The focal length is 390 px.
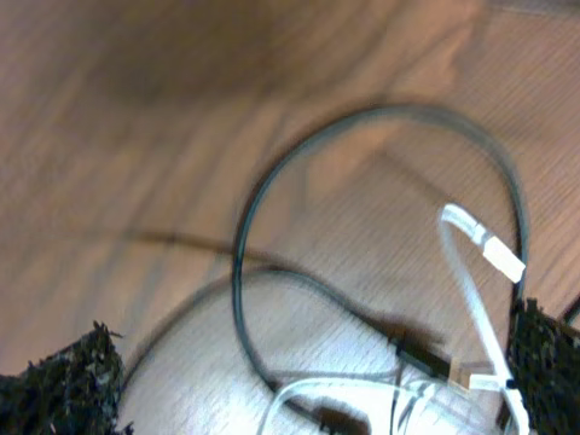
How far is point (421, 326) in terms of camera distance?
212 mm

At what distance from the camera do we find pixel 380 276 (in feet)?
0.683

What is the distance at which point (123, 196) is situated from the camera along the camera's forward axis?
193mm

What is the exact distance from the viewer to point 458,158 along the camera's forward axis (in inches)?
8.16

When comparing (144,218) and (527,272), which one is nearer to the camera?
(144,218)

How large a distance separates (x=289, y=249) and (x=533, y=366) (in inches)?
5.34

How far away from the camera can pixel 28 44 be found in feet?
0.602

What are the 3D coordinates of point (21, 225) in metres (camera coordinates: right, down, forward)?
(-0.127, 0.004, 0.189)

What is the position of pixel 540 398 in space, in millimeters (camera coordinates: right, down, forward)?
(49, 35, 74)

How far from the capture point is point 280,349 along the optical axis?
8.11 inches

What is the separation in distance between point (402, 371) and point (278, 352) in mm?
70

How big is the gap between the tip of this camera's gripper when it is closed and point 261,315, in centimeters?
11.1

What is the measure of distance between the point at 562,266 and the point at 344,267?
128 millimetres

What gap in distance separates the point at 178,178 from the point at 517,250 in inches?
7.40

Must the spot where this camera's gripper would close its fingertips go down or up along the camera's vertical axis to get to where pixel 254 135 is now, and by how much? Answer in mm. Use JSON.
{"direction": "up", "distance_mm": 75}

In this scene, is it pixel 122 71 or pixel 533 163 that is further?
pixel 533 163

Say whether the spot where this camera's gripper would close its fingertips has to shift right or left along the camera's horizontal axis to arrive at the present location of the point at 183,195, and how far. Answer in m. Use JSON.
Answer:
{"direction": "left", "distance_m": 0.056}

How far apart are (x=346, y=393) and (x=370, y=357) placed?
2.4 centimetres

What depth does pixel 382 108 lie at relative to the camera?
202 millimetres

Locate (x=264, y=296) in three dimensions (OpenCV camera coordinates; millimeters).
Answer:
(-13, 41, 203)

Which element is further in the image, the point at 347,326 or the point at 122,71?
the point at 347,326

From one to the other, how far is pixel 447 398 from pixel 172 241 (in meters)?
0.174

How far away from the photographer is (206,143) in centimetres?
19.5

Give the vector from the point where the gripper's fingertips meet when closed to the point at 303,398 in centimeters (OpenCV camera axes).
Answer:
(0.4, 6.2, 11.4)

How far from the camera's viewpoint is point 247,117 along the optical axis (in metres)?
0.196
